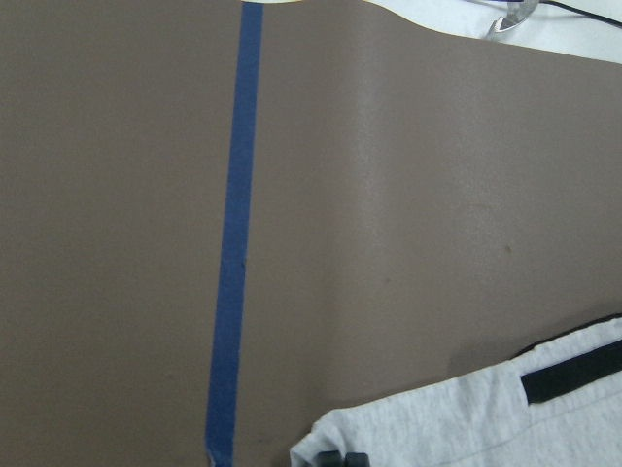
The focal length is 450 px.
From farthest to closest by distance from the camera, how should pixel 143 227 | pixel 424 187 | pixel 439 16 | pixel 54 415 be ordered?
pixel 439 16
pixel 424 187
pixel 143 227
pixel 54 415

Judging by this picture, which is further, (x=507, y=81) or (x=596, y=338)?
(x=507, y=81)

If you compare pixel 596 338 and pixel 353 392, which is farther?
pixel 596 338

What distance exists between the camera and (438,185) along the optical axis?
0.21 meters

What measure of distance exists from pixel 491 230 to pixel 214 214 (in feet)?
0.41

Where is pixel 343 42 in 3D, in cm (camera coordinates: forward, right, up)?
(22.3, 1.6, 9.6)

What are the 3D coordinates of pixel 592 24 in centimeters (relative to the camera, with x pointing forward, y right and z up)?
(42.1, 26.4, 19.8)

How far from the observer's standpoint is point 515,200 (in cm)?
21.4

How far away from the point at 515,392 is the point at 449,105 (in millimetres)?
135

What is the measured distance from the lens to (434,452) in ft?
0.55

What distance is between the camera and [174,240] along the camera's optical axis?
0.18 metres

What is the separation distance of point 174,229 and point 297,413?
85 millimetres

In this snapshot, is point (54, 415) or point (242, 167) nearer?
point (54, 415)

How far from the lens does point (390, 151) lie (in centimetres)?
20.9

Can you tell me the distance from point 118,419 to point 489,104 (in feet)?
0.71

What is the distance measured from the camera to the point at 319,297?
18.1cm

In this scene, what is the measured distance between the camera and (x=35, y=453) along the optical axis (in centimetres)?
14.7

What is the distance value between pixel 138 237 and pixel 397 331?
0.11 m

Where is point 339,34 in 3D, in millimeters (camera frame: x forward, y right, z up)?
(224, 14, 100)

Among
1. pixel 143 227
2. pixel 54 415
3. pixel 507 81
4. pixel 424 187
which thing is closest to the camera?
pixel 54 415

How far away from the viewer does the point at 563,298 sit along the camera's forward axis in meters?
0.20

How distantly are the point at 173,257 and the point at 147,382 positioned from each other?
0.05 meters

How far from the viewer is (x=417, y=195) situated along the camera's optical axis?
8.05 inches
